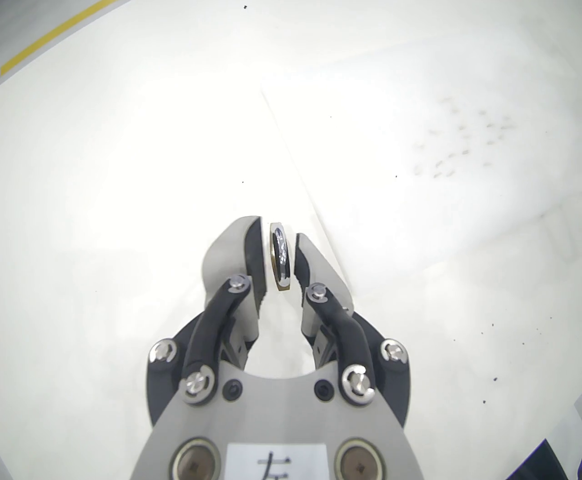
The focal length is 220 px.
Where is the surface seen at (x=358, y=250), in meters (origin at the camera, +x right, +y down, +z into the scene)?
(0.060, 0.008, 0.172)

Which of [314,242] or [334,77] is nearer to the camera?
[314,242]

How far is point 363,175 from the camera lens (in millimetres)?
179

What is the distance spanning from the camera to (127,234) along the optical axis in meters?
0.170

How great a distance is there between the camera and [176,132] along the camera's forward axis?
182mm

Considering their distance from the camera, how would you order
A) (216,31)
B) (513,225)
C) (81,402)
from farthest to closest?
(216,31) > (513,225) > (81,402)

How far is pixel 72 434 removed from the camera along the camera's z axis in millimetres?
151

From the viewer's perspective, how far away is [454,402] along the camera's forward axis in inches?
6.29

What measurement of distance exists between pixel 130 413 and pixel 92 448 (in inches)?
1.85

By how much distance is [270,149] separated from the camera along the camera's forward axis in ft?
0.595

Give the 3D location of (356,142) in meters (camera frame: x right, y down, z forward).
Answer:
(0.063, -0.083, 0.183)

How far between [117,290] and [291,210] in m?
0.151

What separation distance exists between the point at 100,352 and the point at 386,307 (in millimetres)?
225

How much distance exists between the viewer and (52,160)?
0.581ft

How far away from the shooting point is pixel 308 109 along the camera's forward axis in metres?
0.187

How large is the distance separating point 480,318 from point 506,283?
3.9 centimetres
